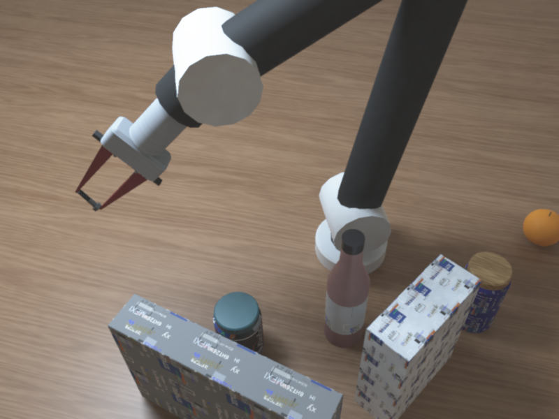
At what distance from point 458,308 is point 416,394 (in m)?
0.183

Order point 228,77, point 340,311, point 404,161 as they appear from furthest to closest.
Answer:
1. point 404,161
2. point 340,311
3. point 228,77

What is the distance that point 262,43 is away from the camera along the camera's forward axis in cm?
59.8

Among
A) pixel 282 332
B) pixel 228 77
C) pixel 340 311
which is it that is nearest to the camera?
pixel 228 77

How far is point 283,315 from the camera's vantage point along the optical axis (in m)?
0.895

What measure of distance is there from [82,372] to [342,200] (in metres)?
0.479

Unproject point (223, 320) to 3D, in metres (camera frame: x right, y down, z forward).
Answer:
(-0.080, 0.158, 0.777)

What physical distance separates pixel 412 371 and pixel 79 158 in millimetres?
837

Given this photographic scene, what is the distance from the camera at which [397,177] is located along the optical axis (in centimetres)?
110.8

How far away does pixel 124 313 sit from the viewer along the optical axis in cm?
67.2

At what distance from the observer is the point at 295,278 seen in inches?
37.20

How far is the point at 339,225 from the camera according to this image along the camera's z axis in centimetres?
86.1

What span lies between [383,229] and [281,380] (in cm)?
35.2

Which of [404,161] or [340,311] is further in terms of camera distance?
[404,161]

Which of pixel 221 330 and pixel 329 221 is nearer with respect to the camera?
pixel 221 330

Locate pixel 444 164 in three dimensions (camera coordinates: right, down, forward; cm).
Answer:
(33.8, -9.3, 112.9)

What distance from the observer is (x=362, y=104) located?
127.6 centimetres

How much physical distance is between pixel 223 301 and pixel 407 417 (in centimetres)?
30.8

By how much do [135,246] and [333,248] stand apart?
1.186 ft

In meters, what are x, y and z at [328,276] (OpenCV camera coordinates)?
(0.069, 0.095, 0.770)

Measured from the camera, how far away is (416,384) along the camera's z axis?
738 mm

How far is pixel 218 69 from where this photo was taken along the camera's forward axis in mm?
587

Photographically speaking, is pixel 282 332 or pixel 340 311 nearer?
pixel 340 311
